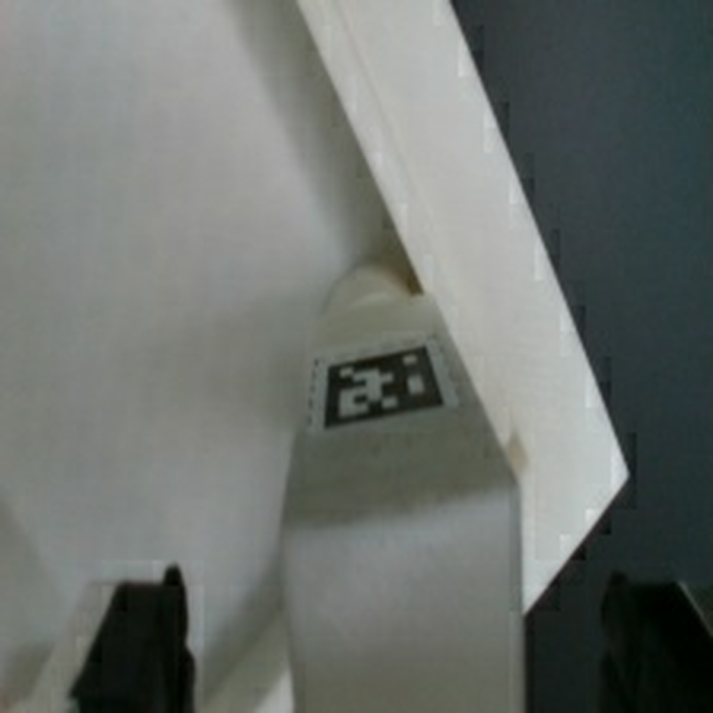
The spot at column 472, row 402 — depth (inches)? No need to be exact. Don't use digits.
Three inches.
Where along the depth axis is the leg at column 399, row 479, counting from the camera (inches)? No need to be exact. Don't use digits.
Three inches.
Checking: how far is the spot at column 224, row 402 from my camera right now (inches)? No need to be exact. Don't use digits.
Six inches.
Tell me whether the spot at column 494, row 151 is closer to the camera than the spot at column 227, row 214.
Yes.
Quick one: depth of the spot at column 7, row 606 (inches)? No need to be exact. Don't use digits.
Six inches.
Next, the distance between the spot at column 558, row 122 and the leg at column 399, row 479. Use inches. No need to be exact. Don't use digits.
Four inches.
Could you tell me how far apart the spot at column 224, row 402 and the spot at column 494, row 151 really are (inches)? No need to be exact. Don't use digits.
Three inches.
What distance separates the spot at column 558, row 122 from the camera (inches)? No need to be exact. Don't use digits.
Six inches.
